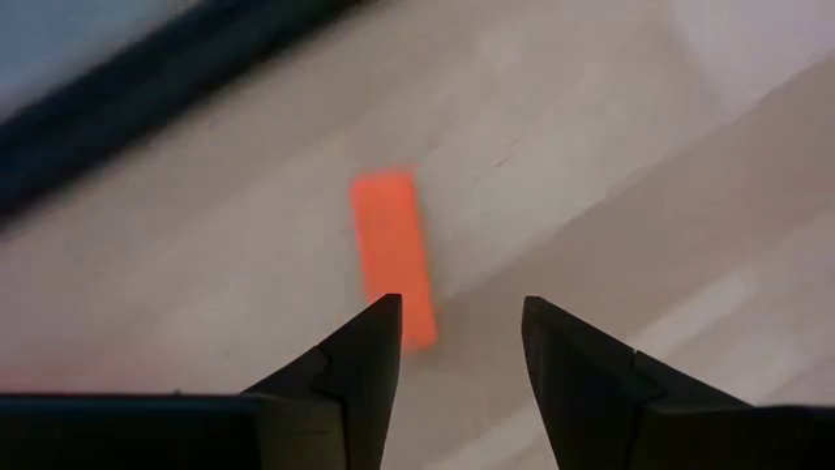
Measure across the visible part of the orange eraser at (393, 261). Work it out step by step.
True span ≈ 6.2 cm
Edge pixels: (379, 173), (408, 350)
Apparent span = √((408 − 379)² + (350 − 173)²) = 179 px
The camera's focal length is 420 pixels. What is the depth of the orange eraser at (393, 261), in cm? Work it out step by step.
Distance = focal length × true span ÷ apparent span = 420 × 6.2 ÷ 179 = 14.5 cm
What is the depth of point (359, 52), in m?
0.146
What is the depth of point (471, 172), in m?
0.148
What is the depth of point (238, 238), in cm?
14.4
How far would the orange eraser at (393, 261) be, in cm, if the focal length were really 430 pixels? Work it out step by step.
Distance = focal length × true span ÷ apparent span = 430 × 6.2 ÷ 179 = 14.9 cm
